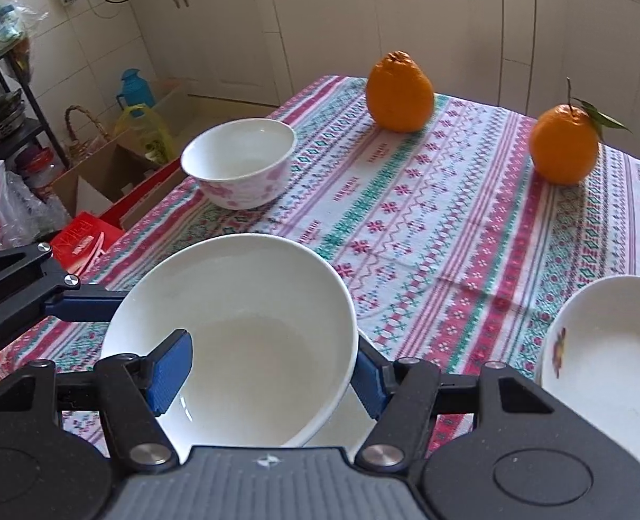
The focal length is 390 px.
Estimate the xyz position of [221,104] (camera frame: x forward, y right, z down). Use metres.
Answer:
(1.610, -0.423, -0.691)

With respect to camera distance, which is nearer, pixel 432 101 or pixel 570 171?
pixel 570 171

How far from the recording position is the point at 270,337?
168 mm

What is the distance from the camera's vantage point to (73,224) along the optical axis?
0.641 m

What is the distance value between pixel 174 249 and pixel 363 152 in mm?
226

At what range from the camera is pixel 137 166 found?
1.022 m

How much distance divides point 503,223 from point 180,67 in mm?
1727

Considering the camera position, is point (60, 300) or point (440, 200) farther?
point (440, 200)

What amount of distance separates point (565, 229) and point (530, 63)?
2.544 ft

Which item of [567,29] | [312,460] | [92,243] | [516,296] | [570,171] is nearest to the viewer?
[312,460]

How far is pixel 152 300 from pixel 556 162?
373mm

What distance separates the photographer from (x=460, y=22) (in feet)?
2.836

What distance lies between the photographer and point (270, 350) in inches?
6.50

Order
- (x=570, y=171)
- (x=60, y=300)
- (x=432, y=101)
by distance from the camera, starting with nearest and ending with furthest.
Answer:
(x=60, y=300) < (x=570, y=171) < (x=432, y=101)

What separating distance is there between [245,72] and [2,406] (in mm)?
1588

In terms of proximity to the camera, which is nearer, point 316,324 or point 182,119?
point 316,324

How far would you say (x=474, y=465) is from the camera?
5.3 cm

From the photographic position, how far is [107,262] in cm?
35.5

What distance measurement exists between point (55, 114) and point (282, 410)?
1767mm

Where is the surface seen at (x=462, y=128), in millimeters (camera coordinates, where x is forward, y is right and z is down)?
(439, 177, -156)

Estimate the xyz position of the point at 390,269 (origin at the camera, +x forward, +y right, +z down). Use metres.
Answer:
(0.313, 0.057, 0.008)

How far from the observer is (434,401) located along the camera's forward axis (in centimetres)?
8.3

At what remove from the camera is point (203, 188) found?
34.5 cm
